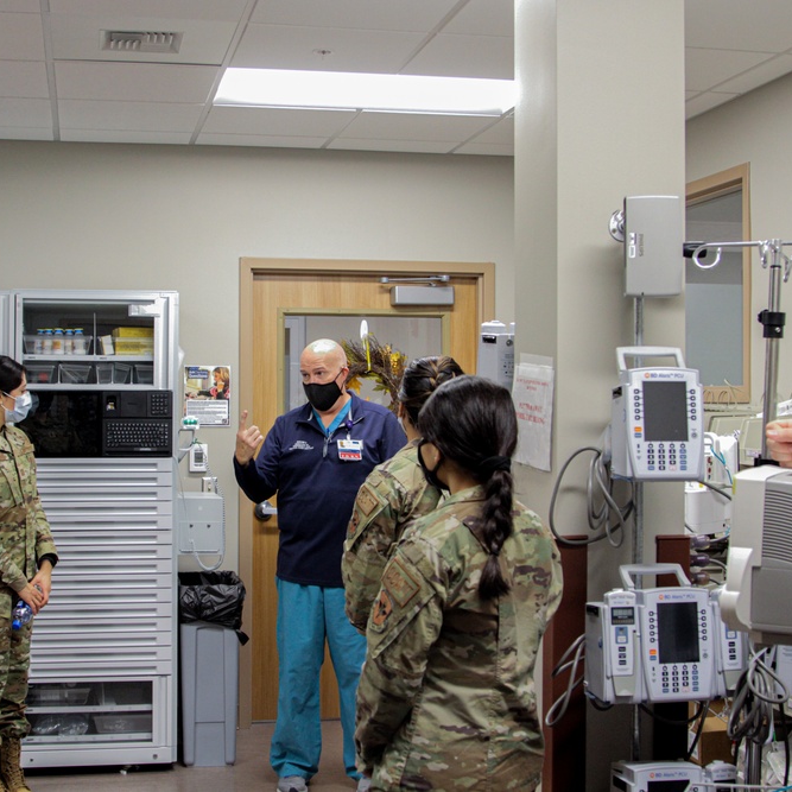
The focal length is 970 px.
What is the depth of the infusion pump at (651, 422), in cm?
255.3
